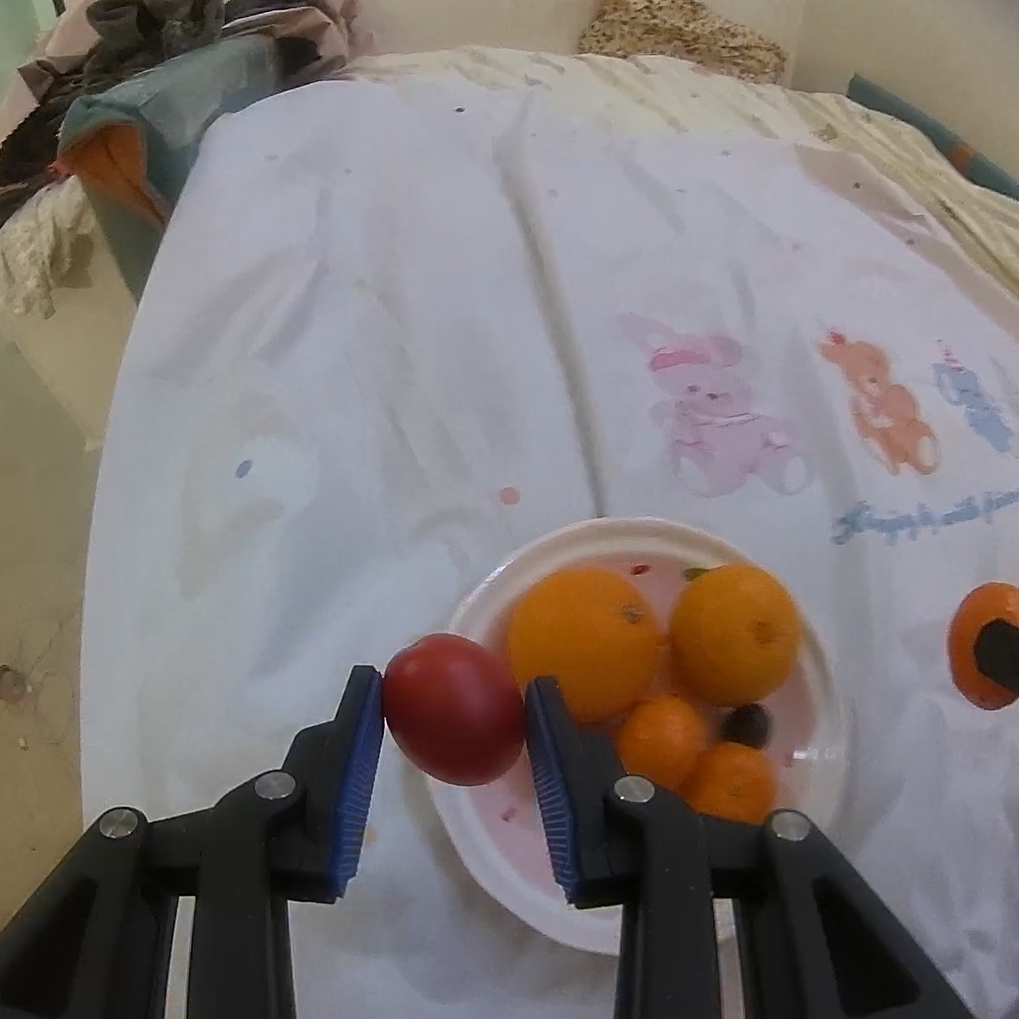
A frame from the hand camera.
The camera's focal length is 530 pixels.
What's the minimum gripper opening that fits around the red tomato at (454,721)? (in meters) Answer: I'd estimate 0.031 m.
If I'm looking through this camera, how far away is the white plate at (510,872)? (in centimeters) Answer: Roughly 17.4 cm.
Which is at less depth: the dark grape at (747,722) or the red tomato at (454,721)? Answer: The red tomato, it seems.
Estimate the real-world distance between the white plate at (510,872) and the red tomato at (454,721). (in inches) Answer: Somewhere around 4.2 in.
